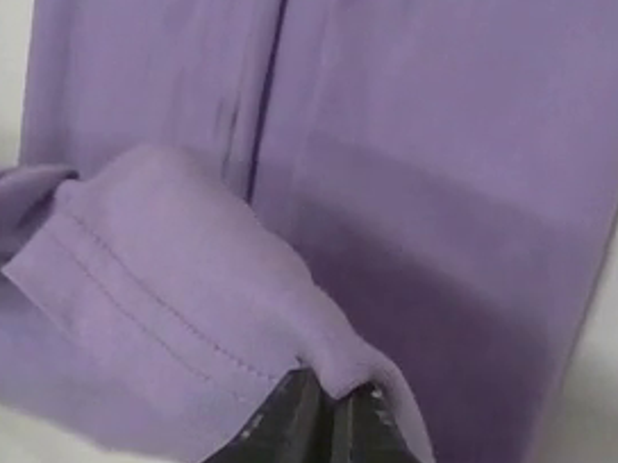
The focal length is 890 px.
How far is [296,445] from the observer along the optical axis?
109mm

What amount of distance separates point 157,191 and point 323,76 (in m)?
0.095

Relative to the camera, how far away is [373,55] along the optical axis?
26.0 centimetres

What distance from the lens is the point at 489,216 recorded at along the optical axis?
0.788ft

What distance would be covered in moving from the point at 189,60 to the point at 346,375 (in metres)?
0.193

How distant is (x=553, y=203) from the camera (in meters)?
0.230

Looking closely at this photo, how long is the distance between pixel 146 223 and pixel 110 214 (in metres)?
0.013

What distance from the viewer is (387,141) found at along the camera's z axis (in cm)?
25.9

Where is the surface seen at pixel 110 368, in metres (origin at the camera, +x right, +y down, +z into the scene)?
(-0.042, 0.030, 0.191)

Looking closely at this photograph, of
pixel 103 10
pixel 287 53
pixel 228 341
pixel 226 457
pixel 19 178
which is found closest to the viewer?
pixel 226 457

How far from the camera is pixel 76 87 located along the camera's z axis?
13.66 inches

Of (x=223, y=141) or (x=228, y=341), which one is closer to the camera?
(x=228, y=341)

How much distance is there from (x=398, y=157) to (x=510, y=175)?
0.115ft

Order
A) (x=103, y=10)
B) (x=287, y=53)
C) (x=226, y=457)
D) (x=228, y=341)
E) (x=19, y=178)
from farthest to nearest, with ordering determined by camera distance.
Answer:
1. (x=103, y=10)
2. (x=287, y=53)
3. (x=19, y=178)
4. (x=228, y=341)
5. (x=226, y=457)

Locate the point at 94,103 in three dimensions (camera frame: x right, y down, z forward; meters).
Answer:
(-0.079, -0.047, 0.340)

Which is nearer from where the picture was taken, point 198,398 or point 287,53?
point 198,398

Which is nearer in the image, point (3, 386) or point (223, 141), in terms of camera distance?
point (3, 386)

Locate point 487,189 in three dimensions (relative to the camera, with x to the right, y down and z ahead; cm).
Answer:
(4.8, -1.1, 24.1)

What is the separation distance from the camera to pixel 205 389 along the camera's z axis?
172 mm

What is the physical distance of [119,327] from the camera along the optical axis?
188mm

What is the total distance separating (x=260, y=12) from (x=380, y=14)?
43mm

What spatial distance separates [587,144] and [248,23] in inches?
4.63

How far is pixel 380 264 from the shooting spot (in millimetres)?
261
